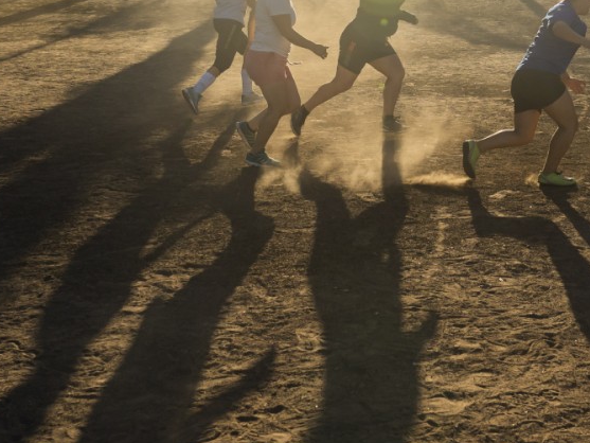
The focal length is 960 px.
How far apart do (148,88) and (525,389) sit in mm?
8301

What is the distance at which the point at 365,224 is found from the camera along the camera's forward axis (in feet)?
20.7

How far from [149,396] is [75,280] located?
1.55 metres

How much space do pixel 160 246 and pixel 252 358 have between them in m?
1.76

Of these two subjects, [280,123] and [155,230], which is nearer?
[155,230]

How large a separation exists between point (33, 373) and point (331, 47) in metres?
10.7

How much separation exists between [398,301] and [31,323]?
1.82 meters

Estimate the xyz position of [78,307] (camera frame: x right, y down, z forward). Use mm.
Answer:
(-1087, 434, 5068)

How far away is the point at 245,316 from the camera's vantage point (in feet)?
16.1

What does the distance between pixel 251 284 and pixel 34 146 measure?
4035mm

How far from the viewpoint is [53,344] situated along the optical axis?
15.2 feet

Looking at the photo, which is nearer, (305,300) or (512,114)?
(305,300)

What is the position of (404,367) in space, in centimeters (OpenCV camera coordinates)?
(49, 64, 424)

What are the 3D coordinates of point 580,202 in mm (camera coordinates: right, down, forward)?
(2062, -130, 6716)

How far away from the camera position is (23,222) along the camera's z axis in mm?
6549

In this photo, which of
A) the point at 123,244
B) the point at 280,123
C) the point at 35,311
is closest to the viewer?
the point at 35,311

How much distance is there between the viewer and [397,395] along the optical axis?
399cm

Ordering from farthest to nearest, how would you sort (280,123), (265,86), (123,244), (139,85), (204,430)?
(139,85), (280,123), (265,86), (123,244), (204,430)

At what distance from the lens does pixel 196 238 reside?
6.11 meters

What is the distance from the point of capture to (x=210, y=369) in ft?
14.2

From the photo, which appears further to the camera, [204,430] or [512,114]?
[512,114]

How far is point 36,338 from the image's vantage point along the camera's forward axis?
471 cm

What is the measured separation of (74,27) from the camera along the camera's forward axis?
57.5 ft
